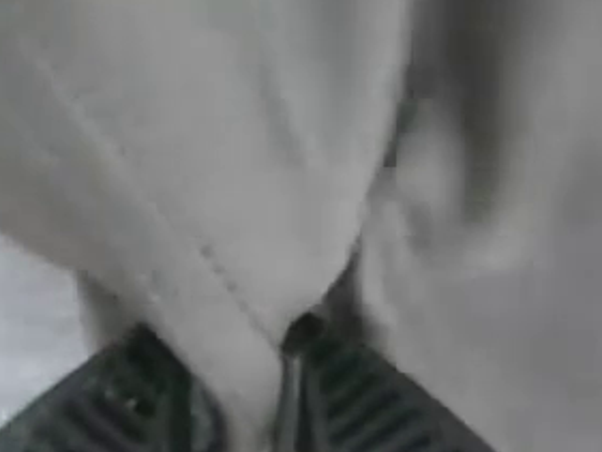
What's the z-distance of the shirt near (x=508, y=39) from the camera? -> From the viewpoint of this photo, the shirt near (x=508, y=39) is 12.0 centimetres away.
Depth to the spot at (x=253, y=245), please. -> In this image, the depth of the spot at (x=253, y=245) is roughly 13.2 centimetres.
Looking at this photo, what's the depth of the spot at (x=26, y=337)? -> The spot at (x=26, y=337) appears at a camera distance of 15.2 centimetres.
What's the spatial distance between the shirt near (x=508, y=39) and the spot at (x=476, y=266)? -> The 3D distance between the shirt near (x=508, y=39) and the spot at (x=476, y=266) comes to 3.4 centimetres.
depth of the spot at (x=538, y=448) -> From where the picture was taken, the spot at (x=538, y=448) is about 15.7 centimetres away.
